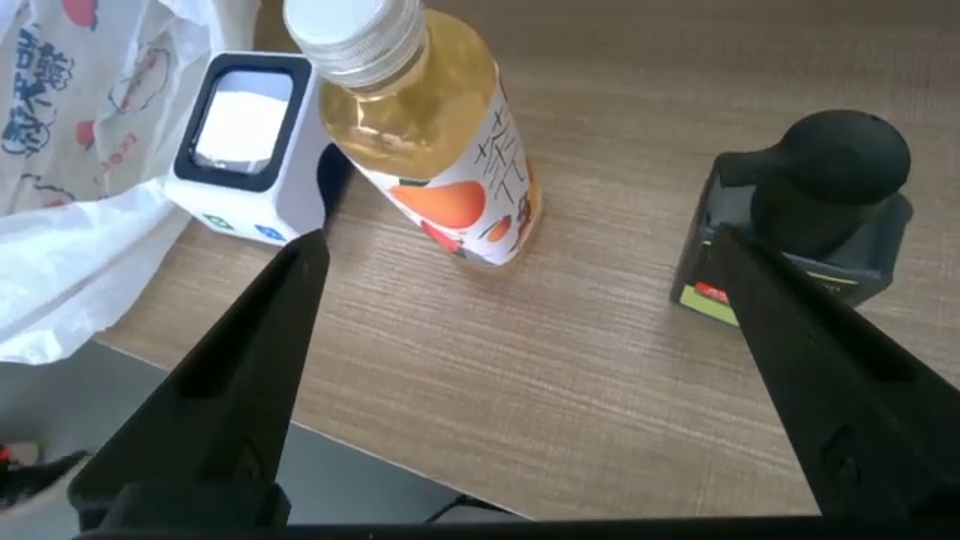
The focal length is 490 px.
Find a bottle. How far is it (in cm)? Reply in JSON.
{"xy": [414, 107], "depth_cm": 16.4}
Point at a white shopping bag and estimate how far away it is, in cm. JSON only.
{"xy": [105, 59], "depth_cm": 43.8}
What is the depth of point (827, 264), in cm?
15.4
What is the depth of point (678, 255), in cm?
27.2
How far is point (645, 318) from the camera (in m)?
0.265
